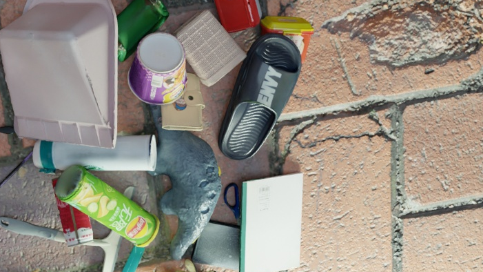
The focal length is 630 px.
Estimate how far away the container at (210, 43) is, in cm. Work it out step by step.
Edges: (184, 23), (227, 73)
Real size ≈ 12.2 cm
Size in the image = √((227 - 184)² + (73 - 23)²) = 66 px
Depth = focal length · real size / size in the image = 630 · 12.2 / 66 = 116.5 cm
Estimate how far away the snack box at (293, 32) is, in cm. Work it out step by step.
Edges: (261, 19), (307, 50)
Real size ≈ 10.4 cm
Size in the image = √((307 - 261)² + (50 - 19)²) = 55 px
Depth = focal length · real size / size in the image = 630 · 10.4 / 55 = 119.1 cm
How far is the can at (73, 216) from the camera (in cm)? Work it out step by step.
Edges: (58, 178), (73, 246)
Real size ≈ 13.1 cm
Size in the image = √((73 - 58)² + (246 - 178)²) = 70 px
Depth = focal length · real size / size in the image = 630 · 13.1 / 70 = 117.9 cm
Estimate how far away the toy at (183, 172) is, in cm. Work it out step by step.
Edges: (151, 105), (188, 249)
Real size ≈ 28.9 cm
Size in the image = √((188 - 151)² + (249 - 105)²) = 149 px
Depth = focal length · real size / size in the image = 630 · 28.9 / 149 = 122.2 cm
